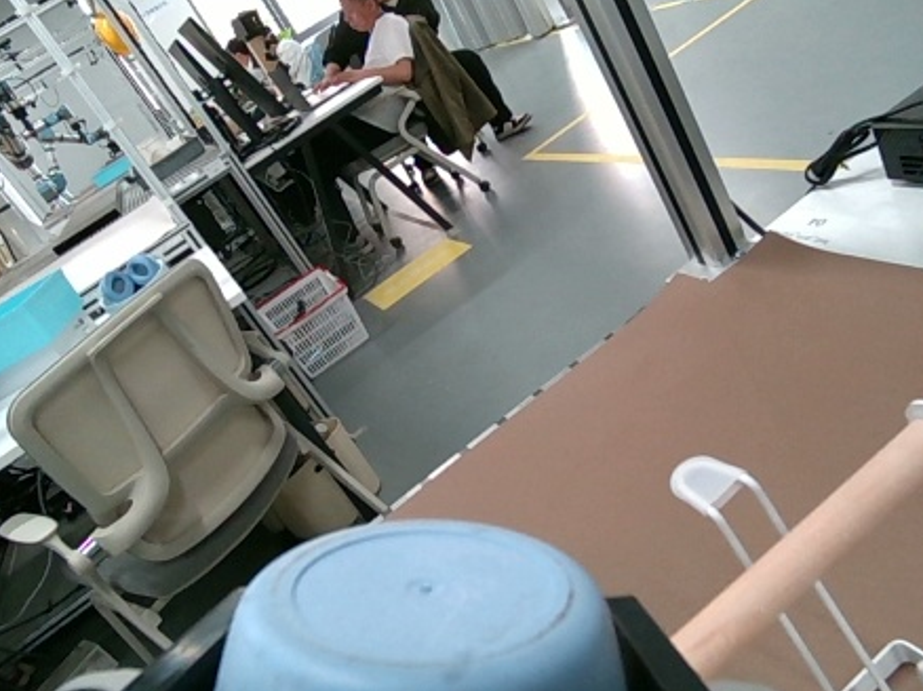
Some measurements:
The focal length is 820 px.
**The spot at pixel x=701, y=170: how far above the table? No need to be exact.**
9 centimetres.

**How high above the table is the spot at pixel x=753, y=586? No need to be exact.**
17 centimetres.

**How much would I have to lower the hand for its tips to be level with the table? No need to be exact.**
22 centimetres.

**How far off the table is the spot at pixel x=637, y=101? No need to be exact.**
16 centimetres.

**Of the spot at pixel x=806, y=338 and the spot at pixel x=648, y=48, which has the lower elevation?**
The spot at pixel x=806, y=338.

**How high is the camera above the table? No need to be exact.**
33 centimetres.

